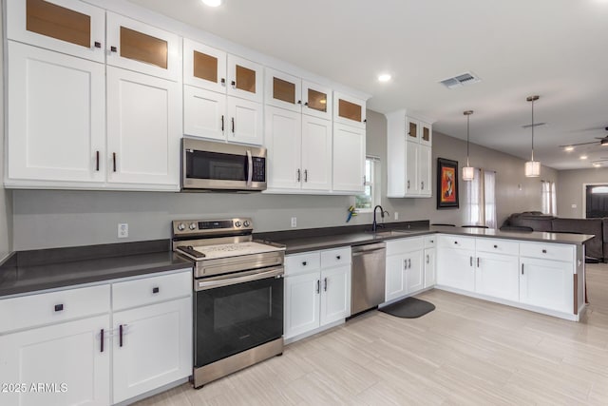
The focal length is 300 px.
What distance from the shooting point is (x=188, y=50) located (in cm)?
243

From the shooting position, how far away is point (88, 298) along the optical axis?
5.73 ft

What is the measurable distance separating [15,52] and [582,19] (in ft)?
12.6

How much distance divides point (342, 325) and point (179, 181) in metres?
2.19

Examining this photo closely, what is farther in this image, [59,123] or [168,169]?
[168,169]

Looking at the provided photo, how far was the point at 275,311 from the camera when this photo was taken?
2.55 m

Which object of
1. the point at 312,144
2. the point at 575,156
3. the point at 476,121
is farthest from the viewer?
the point at 575,156

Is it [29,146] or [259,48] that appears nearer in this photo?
[29,146]

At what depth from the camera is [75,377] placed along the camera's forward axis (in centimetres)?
172

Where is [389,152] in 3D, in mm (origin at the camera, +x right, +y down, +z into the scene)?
(1333, -780, 4688)

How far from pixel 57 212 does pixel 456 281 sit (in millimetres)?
4583

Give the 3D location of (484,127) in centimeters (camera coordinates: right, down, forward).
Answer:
(333, -138, 557)

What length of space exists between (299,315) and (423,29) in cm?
265

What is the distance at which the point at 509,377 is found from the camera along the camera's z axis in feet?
7.52

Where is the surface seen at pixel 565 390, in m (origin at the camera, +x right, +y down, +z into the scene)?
(1.85, 1.32, 2.14)

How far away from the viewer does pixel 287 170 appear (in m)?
3.06

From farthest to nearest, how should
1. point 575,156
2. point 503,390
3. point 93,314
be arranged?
point 575,156
point 503,390
point 93,314

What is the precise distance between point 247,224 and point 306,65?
5.66 ft

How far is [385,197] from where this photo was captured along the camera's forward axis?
4.69 meters

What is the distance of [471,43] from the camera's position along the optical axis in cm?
263

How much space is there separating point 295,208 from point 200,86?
1.64 m

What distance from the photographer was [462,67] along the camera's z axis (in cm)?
312

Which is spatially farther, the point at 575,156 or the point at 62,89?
the point at 575,156
